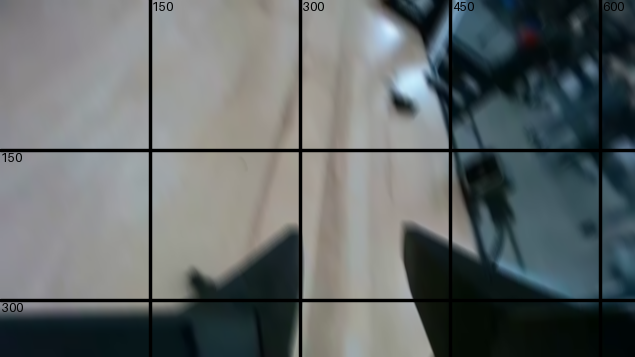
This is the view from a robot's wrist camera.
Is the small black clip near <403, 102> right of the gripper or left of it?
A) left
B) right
B
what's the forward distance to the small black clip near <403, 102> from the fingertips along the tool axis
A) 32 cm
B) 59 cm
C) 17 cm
A
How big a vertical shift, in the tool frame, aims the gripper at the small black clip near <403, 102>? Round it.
Up by 1 cm
